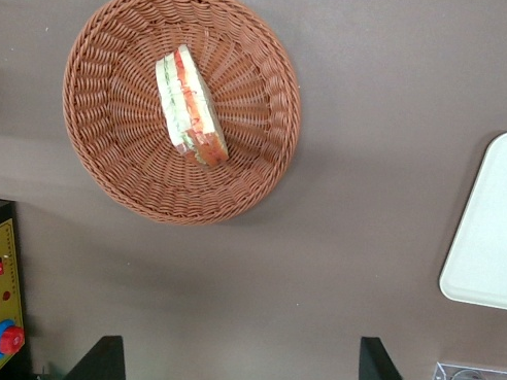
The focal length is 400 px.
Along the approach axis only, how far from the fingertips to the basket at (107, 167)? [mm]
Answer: 386 mm.
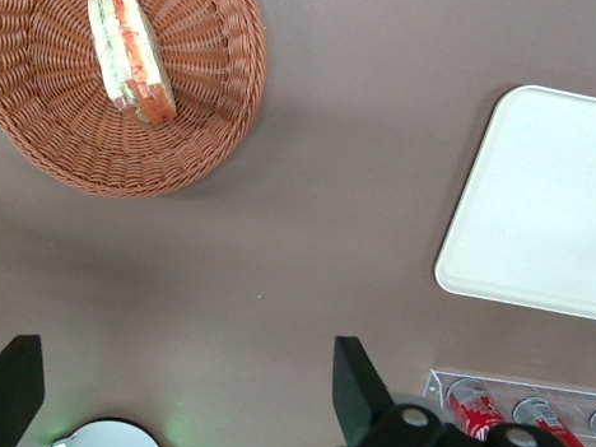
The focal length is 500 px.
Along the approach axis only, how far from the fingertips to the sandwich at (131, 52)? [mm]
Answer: 303 mm.
